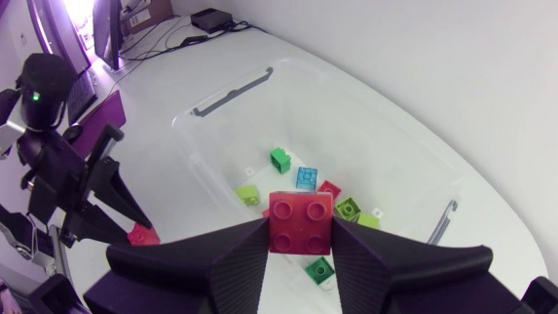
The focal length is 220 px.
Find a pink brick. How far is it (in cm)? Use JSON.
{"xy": [302, 210], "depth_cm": 10.0}
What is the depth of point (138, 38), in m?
0.824
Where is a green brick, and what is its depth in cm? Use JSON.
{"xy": [318, 267], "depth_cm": 29.1}
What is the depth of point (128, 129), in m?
0.446
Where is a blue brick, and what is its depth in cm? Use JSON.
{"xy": [306, 176], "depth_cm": 36.2}
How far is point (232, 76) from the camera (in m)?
0.550
